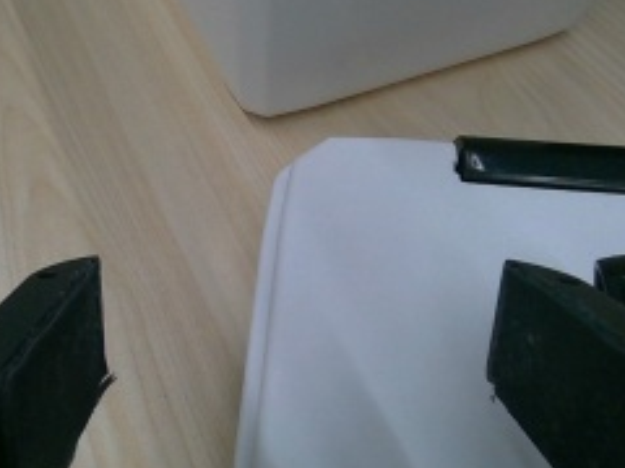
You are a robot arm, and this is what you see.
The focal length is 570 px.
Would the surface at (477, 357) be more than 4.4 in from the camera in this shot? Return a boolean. true
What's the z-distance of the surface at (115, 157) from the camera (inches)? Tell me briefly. The distance between the lens and the surface at (115, 157) is 8.1 in.
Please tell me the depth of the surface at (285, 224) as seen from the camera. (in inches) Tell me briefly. Looking through the camera, the surface at (285, 224) is about 6.5 in away.
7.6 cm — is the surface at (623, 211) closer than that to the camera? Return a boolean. false
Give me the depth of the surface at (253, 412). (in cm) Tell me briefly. The distance between the lens and the surface at (253, 412) is 13.9 cm.
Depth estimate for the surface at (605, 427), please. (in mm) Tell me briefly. The camera sees the surface at (605, 427) at a depth of 78 mm.
